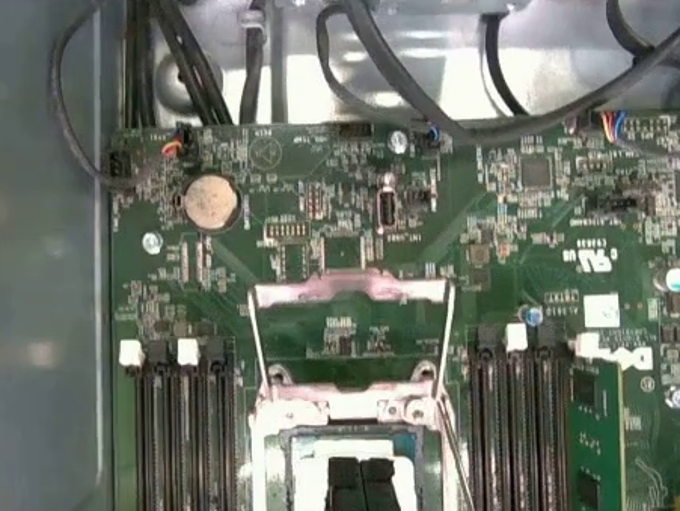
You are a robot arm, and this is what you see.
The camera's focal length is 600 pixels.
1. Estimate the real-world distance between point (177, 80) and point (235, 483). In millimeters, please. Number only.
160
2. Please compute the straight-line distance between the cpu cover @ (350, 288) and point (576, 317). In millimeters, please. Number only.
85
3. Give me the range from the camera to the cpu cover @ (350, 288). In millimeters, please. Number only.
222
